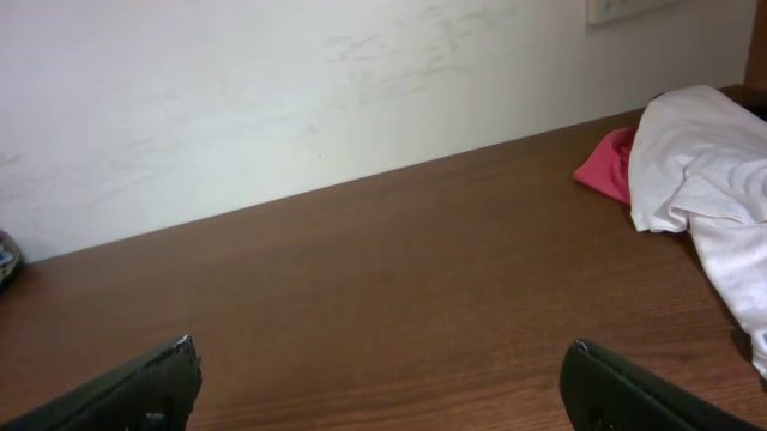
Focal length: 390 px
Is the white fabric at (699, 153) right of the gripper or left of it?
right
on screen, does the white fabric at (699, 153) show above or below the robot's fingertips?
above
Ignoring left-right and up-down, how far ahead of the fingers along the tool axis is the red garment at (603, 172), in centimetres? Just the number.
34.8
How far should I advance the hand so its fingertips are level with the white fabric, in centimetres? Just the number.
30.0
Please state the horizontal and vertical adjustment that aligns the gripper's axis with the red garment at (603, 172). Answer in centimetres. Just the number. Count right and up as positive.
(25.0, -6.8)
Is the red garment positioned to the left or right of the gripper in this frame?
right
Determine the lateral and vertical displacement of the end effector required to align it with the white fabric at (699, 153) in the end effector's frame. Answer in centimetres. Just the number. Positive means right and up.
(31.2, -3.2)
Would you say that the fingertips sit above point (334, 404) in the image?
yes
